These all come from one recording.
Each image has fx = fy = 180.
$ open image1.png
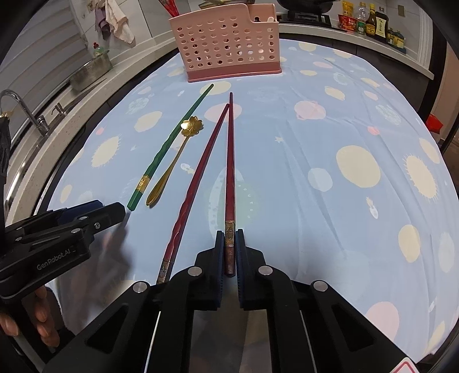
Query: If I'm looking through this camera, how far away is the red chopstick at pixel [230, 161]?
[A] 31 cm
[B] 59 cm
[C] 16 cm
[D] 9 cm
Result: [C]
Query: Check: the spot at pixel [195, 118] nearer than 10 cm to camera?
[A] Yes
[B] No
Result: [B]
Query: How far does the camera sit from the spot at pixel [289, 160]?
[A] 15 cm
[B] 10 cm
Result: [A]
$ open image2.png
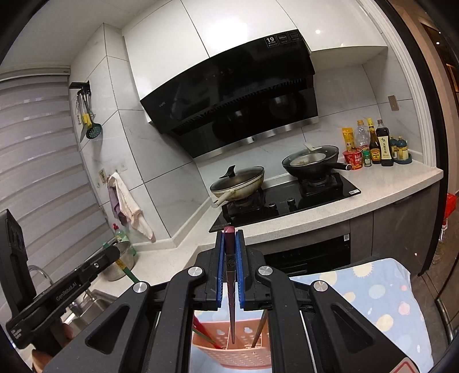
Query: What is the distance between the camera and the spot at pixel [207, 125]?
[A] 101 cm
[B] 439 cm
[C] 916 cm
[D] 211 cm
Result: [A]
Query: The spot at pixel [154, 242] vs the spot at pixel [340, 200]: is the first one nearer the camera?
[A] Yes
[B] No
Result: [B]
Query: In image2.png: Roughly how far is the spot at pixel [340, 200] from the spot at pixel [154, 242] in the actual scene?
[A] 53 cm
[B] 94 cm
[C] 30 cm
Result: [B]
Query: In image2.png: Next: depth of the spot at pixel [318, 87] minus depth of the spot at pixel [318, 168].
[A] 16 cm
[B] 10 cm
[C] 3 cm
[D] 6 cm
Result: [A]
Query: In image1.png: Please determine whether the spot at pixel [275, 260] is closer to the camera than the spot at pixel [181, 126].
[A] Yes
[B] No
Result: [A]
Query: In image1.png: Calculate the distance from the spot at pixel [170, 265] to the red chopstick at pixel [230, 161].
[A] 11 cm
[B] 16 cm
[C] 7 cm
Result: [A]
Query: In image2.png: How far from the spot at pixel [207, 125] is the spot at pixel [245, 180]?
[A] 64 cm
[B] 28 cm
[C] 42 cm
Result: [C]
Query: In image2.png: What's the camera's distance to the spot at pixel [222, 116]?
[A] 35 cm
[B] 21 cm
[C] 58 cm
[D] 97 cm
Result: [D]
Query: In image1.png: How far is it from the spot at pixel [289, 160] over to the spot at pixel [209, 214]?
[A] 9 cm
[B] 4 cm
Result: [A]
